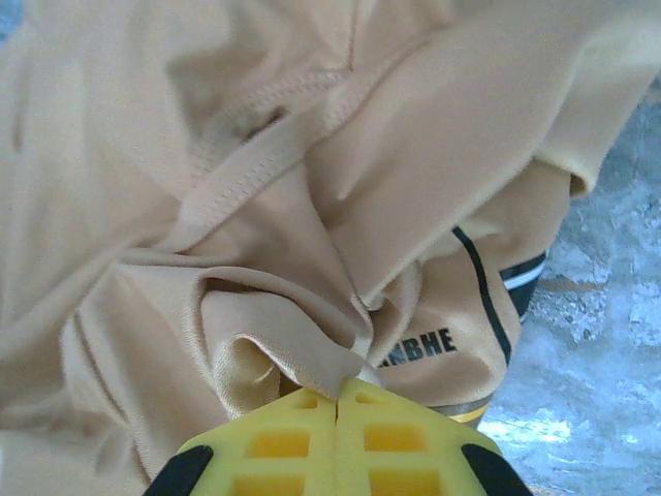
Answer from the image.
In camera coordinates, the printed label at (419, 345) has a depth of 13.8 centimetres.
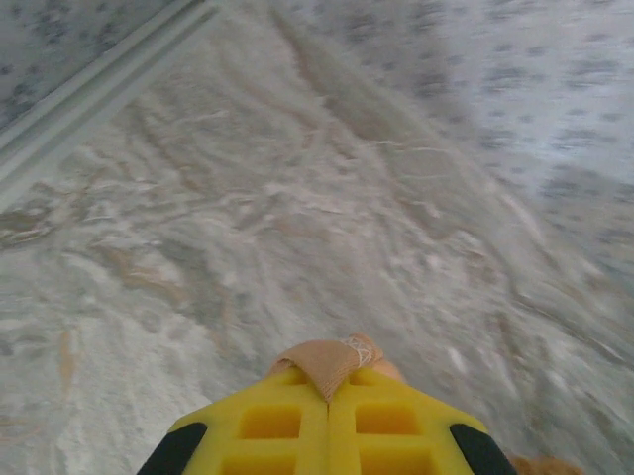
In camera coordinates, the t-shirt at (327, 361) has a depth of 8.7 centimetres.
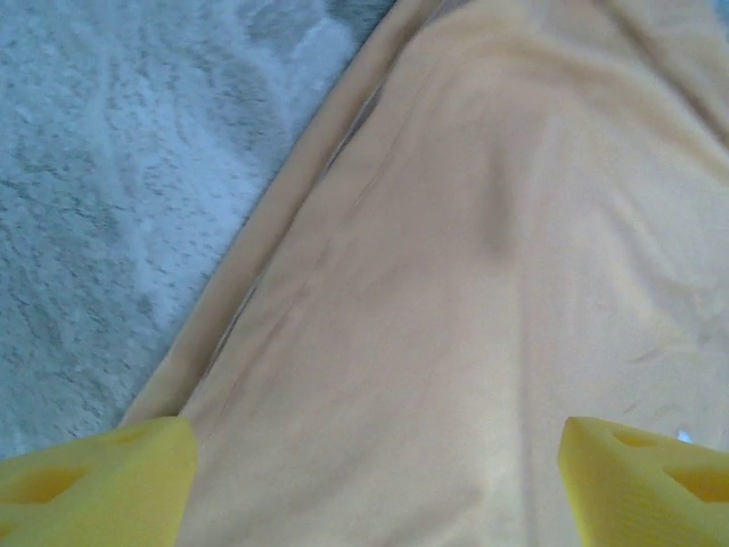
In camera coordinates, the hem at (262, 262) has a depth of 12.0 centimetres.
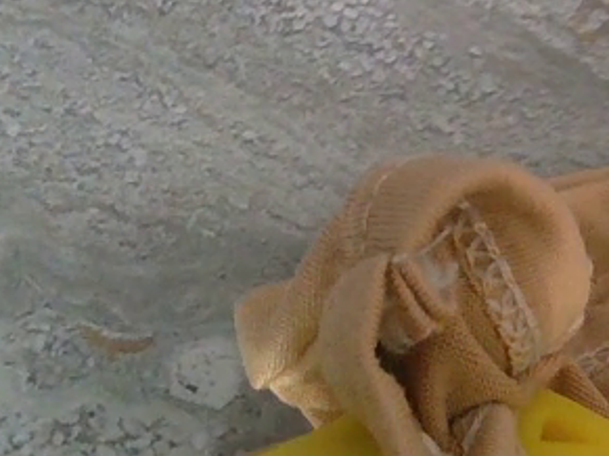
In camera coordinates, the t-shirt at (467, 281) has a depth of 7.7 centimetres.
